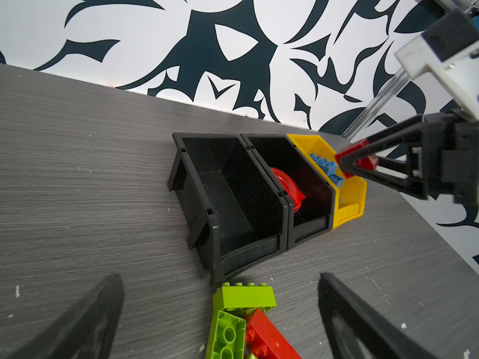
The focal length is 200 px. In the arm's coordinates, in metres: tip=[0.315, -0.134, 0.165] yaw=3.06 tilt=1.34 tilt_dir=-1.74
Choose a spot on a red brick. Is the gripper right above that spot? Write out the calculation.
Red brick: pixel (368, 161)
Spot straight below the gripper: (159, 353)
Error right in the image ≈ 0.180 m
Error up in the image ≈ 0.141 m
Image right, in the arm's axes = (cos(yaw), sin(yaw)) = (cos(3.06), sin(3.06)) = (-0.997, 0.082)
Image up, in the arm's axes = (-sin(yaw), cos(yaw)) = (-0.082, -0.997)
Move = error right × image right + error up × image up = 0.180 × (-0.997, 0.082) + 0.141 × (-0.082, -0.997) = (-0.191, -0.126) m
Target = tip + move = (0.315, -0.134) + (-0.191, -0.126) = (0.124, -0.260) m
Length of the move = √((-0.191)² + (-0.126)²) = 0.229 m
Lined up (within 0.02 m)? 0.229 ≥ 0.02, so no
